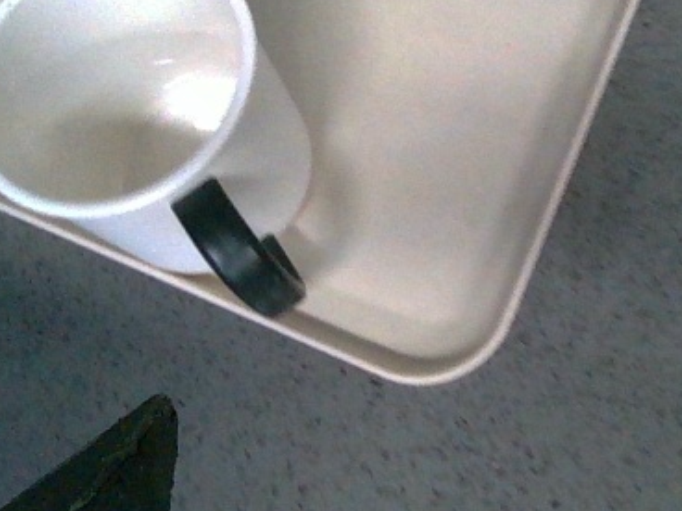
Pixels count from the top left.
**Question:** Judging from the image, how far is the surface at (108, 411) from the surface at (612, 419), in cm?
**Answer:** About 18.7 centimeters.

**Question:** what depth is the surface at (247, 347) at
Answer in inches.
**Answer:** About 11.3 inches.

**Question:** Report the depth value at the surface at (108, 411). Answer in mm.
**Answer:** About 292 millimeters.

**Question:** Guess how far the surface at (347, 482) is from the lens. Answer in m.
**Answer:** About 0.262 meters.

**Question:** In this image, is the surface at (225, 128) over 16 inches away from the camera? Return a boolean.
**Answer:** False

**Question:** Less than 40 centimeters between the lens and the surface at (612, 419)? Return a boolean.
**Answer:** True

